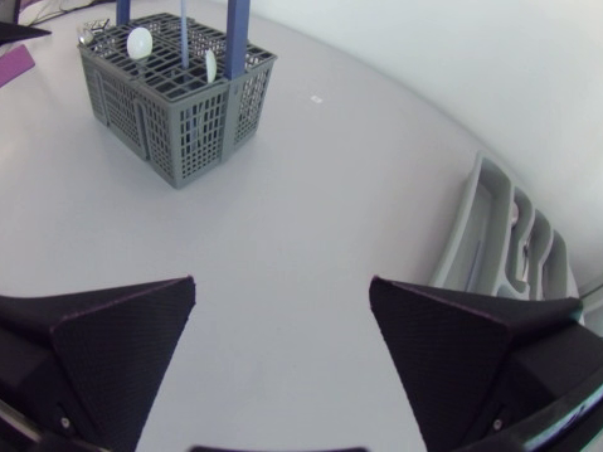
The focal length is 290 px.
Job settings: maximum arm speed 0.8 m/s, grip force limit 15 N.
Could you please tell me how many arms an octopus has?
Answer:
Eight arms
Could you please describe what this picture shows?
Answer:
A wrist or gripper camera looks down at a pale tabletop, with a grey lattice basket holding utensils at the upper left, a grey compartmented cutlery tray at the right, and two dark gripper fingers in the foreground.
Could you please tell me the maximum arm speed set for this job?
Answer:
0.8 m/s
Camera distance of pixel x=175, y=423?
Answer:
179 mm
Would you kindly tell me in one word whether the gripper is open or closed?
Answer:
Open
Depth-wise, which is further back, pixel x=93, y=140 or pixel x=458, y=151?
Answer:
Pixel x=458, y=151
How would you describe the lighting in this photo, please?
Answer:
Bright, with a washed-out background
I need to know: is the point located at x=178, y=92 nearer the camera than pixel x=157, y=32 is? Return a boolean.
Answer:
True
